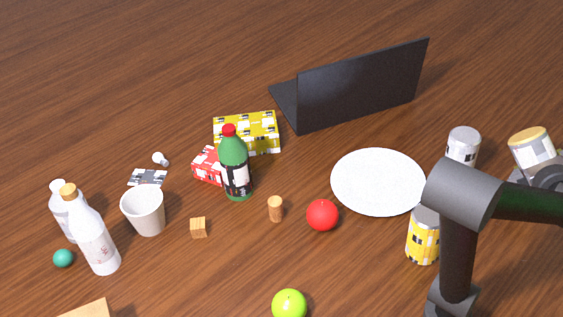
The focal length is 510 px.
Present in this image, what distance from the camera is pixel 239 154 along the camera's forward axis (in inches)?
42.53

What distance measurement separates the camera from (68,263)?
1.06m

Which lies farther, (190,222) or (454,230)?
(190,222)

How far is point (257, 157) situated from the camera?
4.173 feet

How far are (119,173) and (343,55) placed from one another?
753mm

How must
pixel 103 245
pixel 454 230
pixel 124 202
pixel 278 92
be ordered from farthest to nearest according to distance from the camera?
1. pixel 278 92
2. pixel 124 202
3. pixel 103 245
4. pixel 454 230

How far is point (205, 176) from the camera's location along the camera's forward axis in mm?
1211

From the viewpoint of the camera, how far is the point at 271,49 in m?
1.62

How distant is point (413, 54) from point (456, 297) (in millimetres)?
639

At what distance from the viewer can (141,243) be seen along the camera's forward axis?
1106 millimetres

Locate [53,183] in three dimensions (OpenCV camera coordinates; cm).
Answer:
(-46.3, 5.0, 103.8)

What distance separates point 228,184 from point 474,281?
0.54 meters

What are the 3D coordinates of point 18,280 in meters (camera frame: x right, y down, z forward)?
(-0.544, 0.252, 1.059)

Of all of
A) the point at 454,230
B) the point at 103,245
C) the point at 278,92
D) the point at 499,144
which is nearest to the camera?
the point at 454,230

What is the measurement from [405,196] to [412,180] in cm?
5.1

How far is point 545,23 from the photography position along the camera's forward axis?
1617mm

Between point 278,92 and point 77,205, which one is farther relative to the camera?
point 278,92

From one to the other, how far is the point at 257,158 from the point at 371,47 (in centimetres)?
58.0

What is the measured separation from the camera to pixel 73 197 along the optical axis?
2.997ft

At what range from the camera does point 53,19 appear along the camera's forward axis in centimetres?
186.5

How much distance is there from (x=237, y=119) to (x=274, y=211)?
11.88 inches

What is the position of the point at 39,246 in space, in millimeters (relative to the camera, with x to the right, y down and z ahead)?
(-527, 193, 1118)

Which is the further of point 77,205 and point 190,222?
point 190,222
